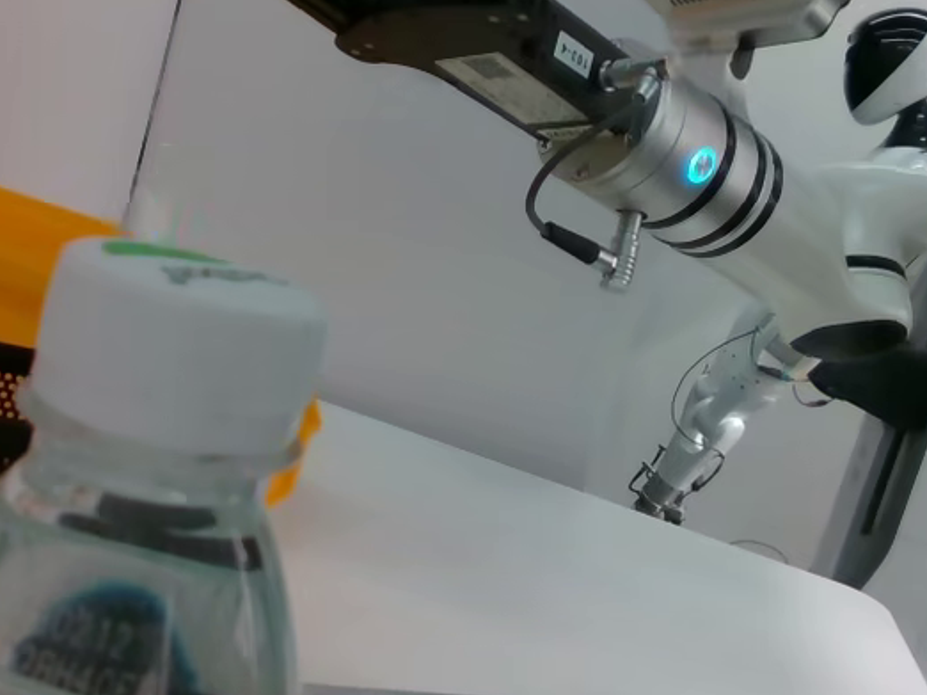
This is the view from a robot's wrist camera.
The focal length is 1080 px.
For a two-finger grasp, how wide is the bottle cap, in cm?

3

